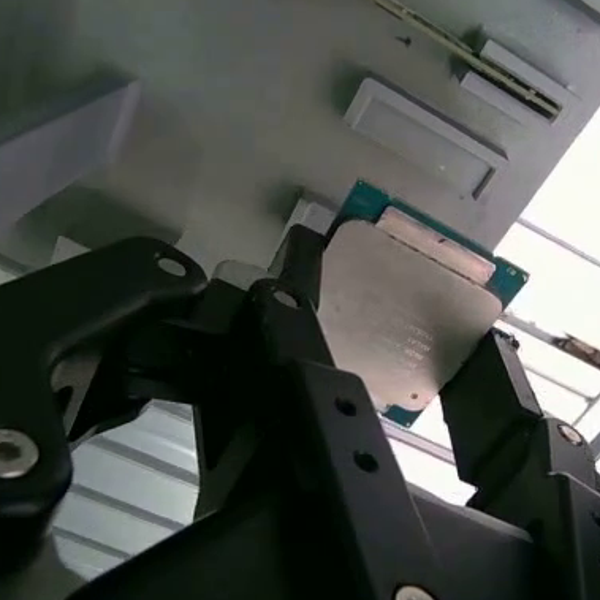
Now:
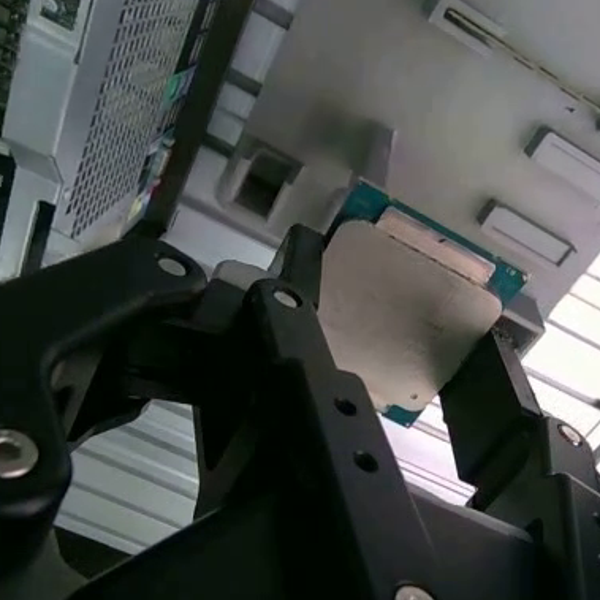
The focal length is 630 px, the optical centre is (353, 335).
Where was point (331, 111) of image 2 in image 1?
[36, 52]
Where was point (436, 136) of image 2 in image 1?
[204, 91]
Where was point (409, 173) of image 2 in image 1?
[173, 150]
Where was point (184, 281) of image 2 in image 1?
on the gripper
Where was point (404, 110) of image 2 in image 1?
[147, 47]
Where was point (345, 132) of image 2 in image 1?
[65, 85]
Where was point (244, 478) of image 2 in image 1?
on the gripper
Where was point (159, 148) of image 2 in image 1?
out of view
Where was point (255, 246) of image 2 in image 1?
out of view
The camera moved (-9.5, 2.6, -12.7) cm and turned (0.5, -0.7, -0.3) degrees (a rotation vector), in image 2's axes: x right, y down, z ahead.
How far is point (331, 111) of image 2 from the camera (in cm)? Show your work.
In image 1: (36, 52)
Lens distortion: small
With the camera's turn undone = (36, 52) rotated by (-0.5, 0.7, 0.3) degrees = (48, 59)
Disparity in x = 48 - 331 = -283 px
Pixels from centre = 48 - 353 = -305 px
Depth = (focal length * move right - pixels from centre * move ahead) / disparity = (630 * (-9.5) - (-305) * (-12.7)) / (-283) = (-5985 - 3873.5) / (-283) = -9858.5 / (-283) = 34.8 cm
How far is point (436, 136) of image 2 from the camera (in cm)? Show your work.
In image 1: (204, 91)
Lens distortion: small
With the camera's turn undone = (204, 91) rotated by (-0.5, 0.7, 0.3) degrees = (214, 97)
Disparity in x = 214 - 436 = -222 px
Pixels from centre = 214 - 353 = -139 px
Depth = (focal length * move right - pixels from centre * move ahead) / disparity = (630 * (-9.5) - (-139) * (-12.7)) / (-222) = (-5985 - 1765.3) / (-222) = -7750.3 / (-222) = 34.9 cm
